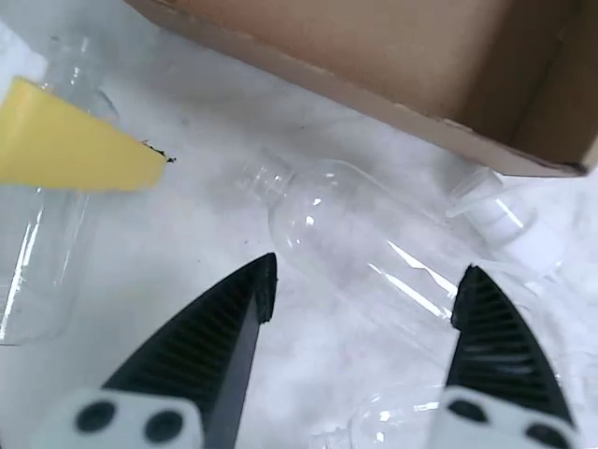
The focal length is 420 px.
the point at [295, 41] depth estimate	184 mm
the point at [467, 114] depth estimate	182 mm
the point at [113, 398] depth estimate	75 mm
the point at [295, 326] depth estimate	194 mm
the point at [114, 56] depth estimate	188 mm
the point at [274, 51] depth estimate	133 mm
